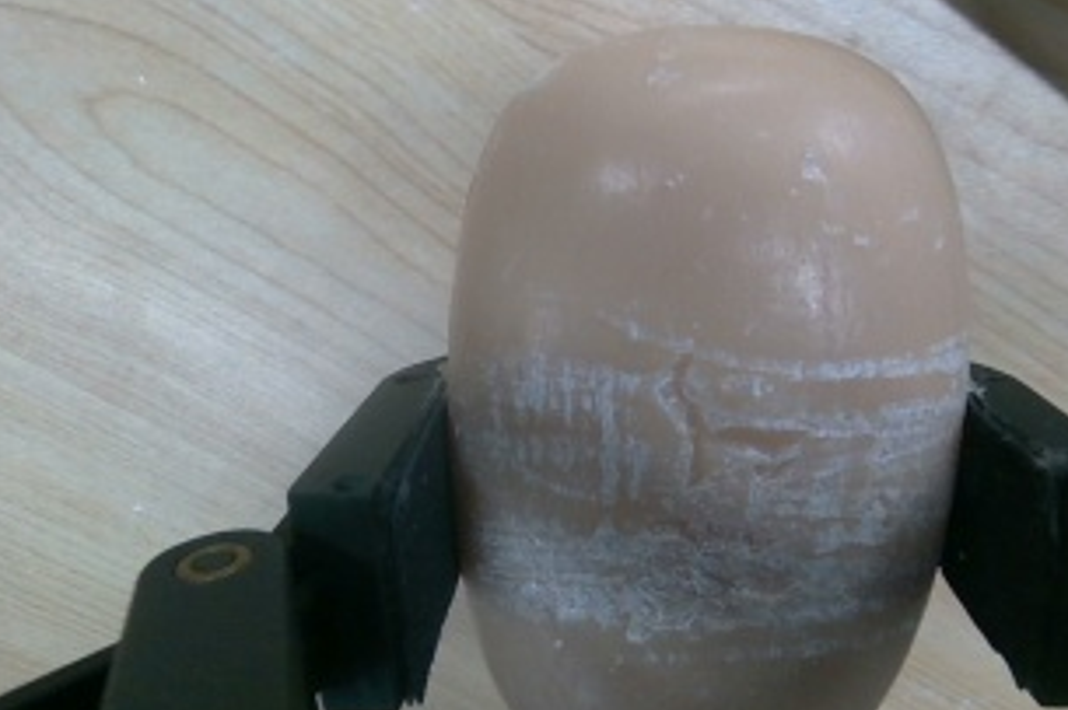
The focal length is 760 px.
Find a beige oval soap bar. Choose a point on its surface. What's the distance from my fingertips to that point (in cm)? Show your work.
Where the fingertips would meet: at (709, 446), depth ≈ 11.2 cm
Beige oval soap bar: at (709, 309), depth ≈ 6.9 cm
Ahead = object depth - fingertip depth = 6.9 - 11.2 = -4.3 cm
Right of the fingertips ≈ -0.4 cm
Down from the fingertips ≈ -1.6 cm
Distance = √(ahead² + right² + down²) = √((-4.3)² + (-0.4)² + (-1.6)²) = 4.6 cm
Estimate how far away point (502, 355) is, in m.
0.074
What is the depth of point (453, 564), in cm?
8.7
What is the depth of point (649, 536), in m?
0.075
